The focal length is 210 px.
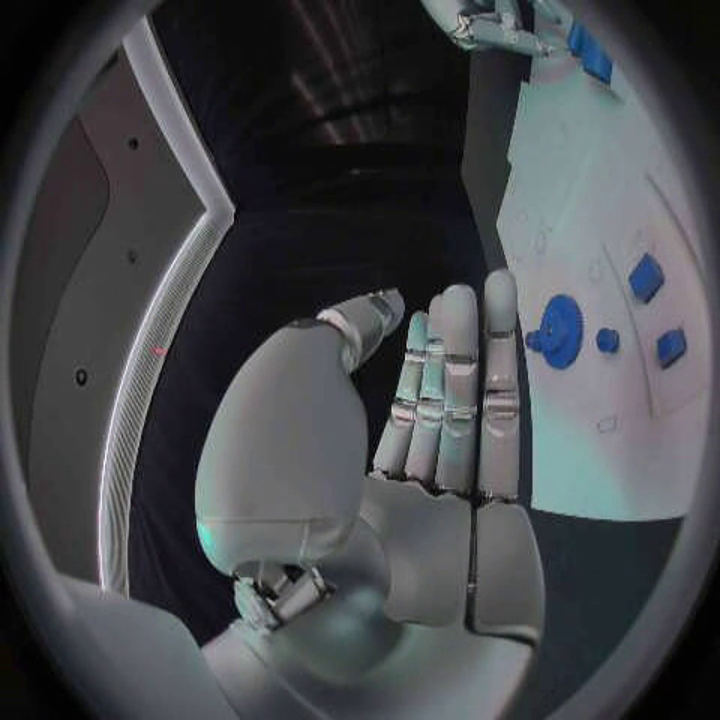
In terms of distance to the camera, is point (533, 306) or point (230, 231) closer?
point (533, 306)

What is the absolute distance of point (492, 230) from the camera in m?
0.341

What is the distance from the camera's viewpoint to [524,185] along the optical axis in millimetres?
198

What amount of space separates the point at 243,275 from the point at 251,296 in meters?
0.156

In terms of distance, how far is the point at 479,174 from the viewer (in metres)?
0.359

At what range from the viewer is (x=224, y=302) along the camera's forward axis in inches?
33.92

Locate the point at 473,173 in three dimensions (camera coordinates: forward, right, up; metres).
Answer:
(0.393, 0.280, 0.382)

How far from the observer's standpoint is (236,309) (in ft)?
2.672

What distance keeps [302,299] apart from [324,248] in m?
0.205

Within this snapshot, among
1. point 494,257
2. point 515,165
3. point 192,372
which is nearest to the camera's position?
point 515,165

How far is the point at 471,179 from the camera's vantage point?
1.346 ft

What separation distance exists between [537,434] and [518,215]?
0.259 metres

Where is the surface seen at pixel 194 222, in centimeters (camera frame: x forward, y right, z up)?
(90.8, -107.1, 69.3)

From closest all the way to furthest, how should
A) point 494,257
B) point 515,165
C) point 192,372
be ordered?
point 515,165 < point 494,257 < point 192,372

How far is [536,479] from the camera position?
18.1 centimetres

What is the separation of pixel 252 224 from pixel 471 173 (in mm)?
1143

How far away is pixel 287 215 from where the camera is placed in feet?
3.055

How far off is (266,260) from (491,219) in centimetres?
90.8

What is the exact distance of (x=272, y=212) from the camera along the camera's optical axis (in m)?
0.983

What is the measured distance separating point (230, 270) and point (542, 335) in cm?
123.9

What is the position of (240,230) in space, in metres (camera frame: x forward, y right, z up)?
(1.024, -0.756, 0.637)

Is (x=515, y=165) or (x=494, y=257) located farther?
(x=494, y=257)
